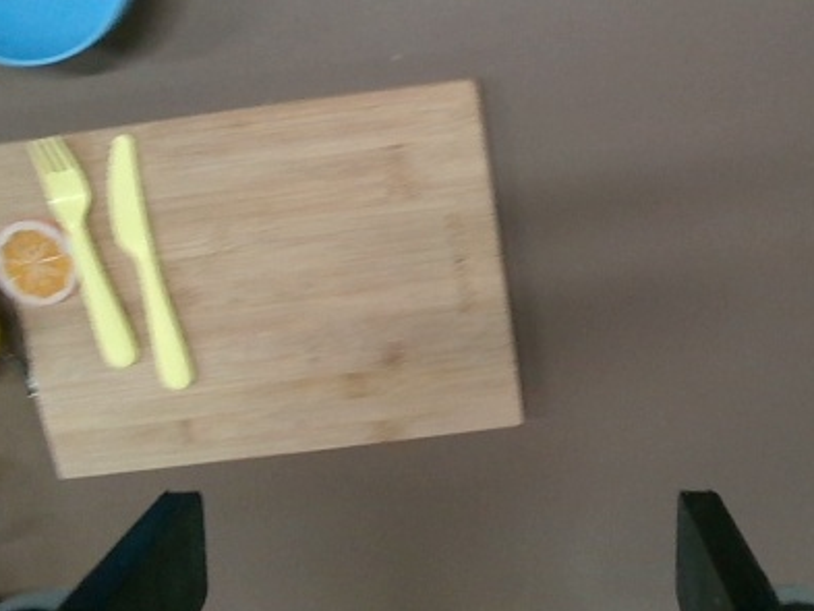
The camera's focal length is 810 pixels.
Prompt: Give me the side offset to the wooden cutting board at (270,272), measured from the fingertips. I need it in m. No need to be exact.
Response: 0.14 m left

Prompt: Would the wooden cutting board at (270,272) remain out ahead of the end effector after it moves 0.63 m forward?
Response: Nope

